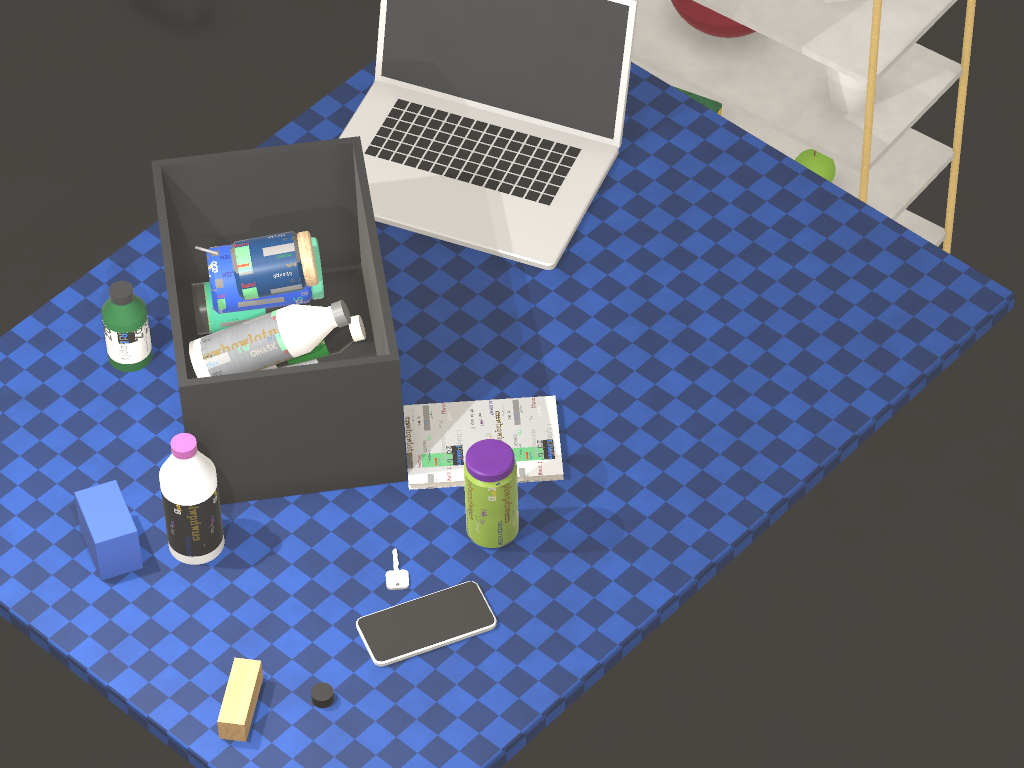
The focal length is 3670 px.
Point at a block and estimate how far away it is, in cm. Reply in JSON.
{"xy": [240, 699], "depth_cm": 420.7}
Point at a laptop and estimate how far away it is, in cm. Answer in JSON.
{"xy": [495, 119], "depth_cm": 486.6}
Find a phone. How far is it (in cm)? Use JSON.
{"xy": [426, 623], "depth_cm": 430.7}
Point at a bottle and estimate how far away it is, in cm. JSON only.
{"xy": [126, 329], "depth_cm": 453.4}
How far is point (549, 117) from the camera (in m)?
4.844
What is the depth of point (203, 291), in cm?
459.0
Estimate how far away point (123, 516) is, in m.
4.343
